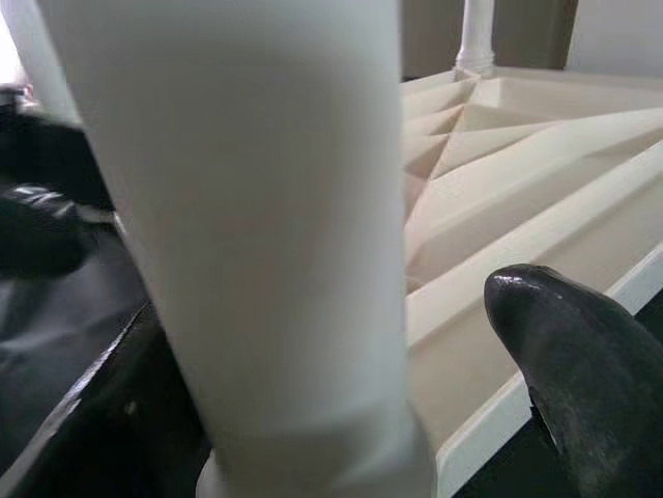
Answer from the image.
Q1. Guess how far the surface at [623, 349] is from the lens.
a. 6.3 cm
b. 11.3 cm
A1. a.

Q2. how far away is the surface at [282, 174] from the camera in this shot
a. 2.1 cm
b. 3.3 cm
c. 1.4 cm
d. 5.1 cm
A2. d.

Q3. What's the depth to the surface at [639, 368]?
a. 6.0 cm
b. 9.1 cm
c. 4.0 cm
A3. a.

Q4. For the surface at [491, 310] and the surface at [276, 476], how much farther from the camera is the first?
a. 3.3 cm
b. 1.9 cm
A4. a.

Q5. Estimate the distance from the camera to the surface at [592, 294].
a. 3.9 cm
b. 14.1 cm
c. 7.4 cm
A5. c.

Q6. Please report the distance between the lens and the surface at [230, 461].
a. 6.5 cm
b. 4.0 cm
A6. a.

